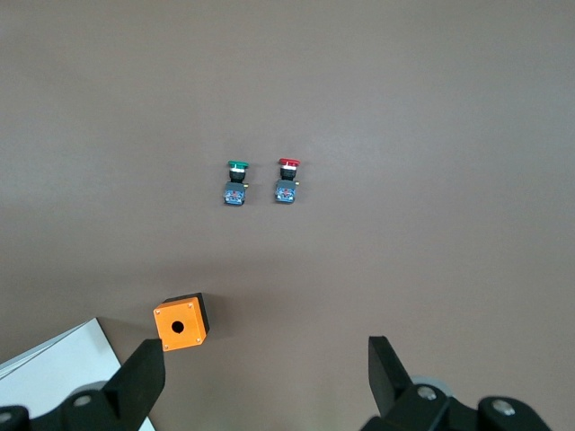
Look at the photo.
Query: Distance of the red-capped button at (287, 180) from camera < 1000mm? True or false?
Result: True
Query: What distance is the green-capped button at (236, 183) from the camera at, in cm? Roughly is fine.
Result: 63cm
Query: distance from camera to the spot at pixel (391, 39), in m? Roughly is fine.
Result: 0.63m
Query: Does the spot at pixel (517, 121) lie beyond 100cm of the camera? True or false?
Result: False
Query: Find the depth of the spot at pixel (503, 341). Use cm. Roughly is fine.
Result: 68cm
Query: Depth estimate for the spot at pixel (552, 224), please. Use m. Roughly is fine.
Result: 0.66m
